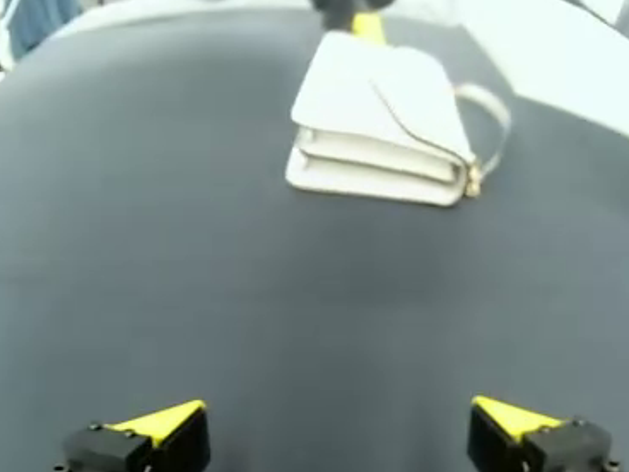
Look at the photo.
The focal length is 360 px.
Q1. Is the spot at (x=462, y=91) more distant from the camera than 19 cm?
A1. yes

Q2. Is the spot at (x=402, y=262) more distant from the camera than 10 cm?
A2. yes

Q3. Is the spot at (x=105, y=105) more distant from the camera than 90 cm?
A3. no

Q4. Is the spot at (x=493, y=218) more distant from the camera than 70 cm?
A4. no

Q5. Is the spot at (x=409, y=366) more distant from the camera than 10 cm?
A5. yes

